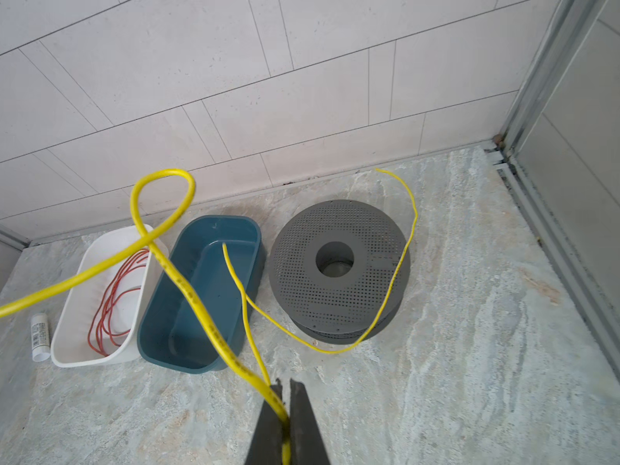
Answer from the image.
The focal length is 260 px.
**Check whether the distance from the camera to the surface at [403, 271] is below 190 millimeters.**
No.

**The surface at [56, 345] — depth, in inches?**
15.5

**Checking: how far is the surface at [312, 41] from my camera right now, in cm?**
39.2

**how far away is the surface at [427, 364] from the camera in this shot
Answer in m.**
0.350

